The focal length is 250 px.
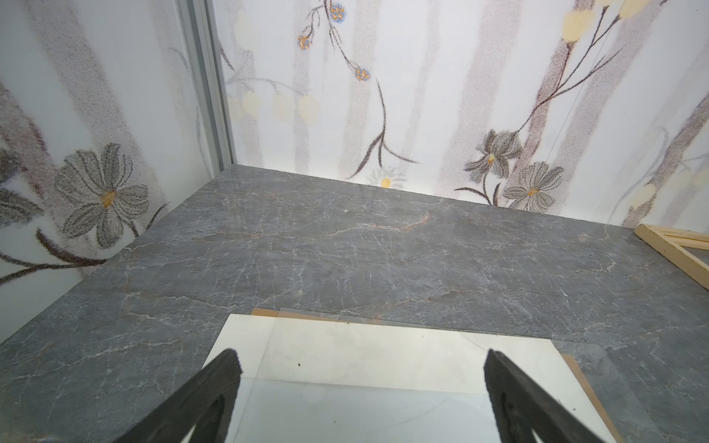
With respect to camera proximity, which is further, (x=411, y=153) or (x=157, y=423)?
(x=411, y=153)

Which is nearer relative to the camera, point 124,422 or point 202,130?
point 124,422

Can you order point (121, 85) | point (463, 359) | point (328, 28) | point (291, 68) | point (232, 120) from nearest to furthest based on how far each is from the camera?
point (463, 359), point (121, 85), point (328, 28), point (291, 68), point (232, 120)

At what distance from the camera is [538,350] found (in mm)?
232

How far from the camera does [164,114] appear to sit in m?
0.349

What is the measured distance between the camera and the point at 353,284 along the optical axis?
0.887 feet

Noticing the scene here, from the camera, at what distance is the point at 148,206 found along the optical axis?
344 millimetres

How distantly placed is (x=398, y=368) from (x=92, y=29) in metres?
0.429

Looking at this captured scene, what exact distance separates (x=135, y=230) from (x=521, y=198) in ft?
2.106

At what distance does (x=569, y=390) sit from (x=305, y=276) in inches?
10.10

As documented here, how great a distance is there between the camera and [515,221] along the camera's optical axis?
0.426 meters

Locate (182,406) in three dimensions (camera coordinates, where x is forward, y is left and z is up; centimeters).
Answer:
(6.6, 4.9, -4.7)

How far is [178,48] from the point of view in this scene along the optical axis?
0.355 meters

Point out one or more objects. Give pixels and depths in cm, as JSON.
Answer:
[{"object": "brown backing panel", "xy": [264, 312], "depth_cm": 23.0}]

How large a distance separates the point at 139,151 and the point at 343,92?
0.990 ft

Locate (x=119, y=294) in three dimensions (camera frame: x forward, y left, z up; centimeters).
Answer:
(22.7, 22.5, -6.5)

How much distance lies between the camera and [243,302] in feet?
0.775

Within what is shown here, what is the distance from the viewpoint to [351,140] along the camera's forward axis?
1.513ft
